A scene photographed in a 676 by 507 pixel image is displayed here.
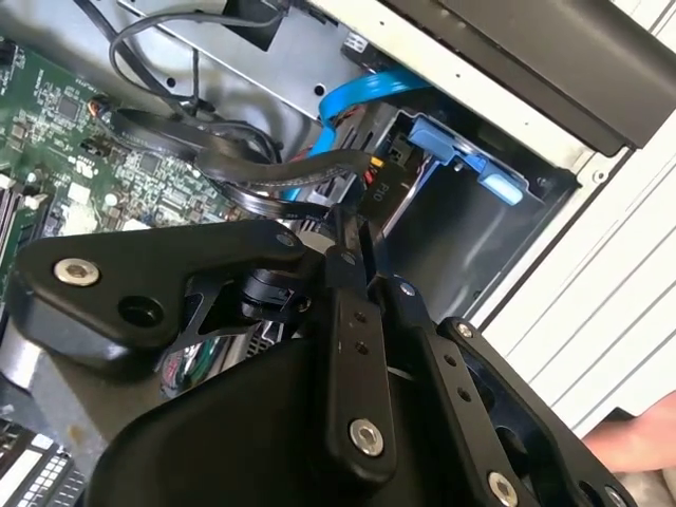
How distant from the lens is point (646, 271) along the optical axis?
1.112 ft

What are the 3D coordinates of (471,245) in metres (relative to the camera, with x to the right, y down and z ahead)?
(0.065, -0.003, 0.201)

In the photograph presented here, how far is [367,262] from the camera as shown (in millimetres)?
137

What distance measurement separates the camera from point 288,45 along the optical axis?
0.19 metres

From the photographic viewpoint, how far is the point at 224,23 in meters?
0.18

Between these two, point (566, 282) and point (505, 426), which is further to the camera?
point (566, 282)

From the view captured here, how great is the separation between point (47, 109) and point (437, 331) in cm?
29.7

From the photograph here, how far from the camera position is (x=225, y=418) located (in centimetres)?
6.5

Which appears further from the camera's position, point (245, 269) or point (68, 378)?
point (245, 269)

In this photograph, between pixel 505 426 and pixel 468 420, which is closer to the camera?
pixel 468 420

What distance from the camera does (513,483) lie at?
6.7 centimetres

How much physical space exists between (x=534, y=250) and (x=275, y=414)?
0.12 metres

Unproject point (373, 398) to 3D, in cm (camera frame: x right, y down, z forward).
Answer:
(0.6, 2.6, 7.3)

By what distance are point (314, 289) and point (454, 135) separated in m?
0.08

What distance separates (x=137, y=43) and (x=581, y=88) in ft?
0.86

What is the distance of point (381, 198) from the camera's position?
154 millimetres

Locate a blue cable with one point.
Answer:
[354,95]

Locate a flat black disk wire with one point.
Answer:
[265, 170]

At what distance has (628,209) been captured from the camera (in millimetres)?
317
